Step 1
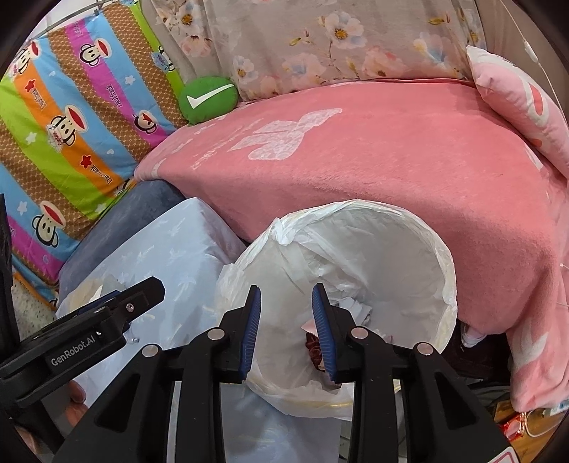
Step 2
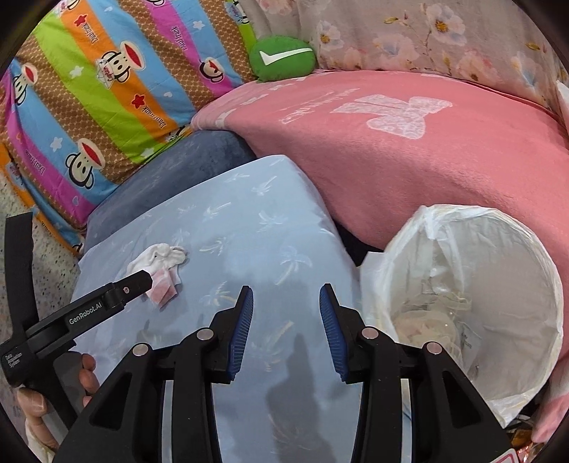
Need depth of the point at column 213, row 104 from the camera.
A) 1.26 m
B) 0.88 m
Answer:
B)
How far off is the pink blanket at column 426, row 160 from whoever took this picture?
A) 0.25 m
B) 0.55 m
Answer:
A)
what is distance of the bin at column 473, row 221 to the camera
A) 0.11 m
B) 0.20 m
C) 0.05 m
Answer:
B)
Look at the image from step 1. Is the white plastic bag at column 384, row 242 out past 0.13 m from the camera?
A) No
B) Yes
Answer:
B)
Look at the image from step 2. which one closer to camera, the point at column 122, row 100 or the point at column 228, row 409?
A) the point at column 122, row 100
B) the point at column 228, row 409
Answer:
B)
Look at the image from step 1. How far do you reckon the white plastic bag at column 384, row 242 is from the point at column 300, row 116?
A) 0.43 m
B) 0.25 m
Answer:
A)
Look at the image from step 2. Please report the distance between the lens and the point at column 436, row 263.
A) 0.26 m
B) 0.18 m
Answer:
A)
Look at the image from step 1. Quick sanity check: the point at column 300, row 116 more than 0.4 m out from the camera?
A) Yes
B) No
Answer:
A)
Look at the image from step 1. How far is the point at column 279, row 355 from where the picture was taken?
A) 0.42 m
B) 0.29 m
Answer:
B)
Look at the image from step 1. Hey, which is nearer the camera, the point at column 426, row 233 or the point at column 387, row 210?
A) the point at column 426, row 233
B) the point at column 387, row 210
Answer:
A)
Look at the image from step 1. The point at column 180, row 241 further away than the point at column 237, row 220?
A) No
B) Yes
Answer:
A)
